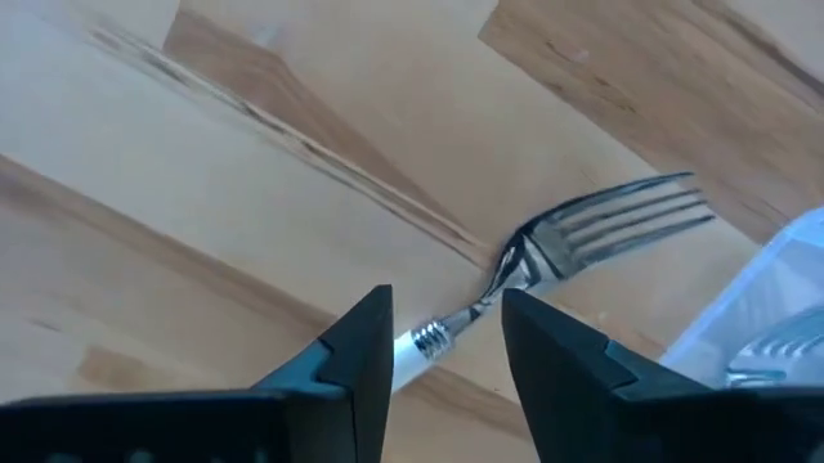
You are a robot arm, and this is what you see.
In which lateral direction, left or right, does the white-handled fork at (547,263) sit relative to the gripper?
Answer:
right
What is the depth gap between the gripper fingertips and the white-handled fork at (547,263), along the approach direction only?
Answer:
~0.019 m
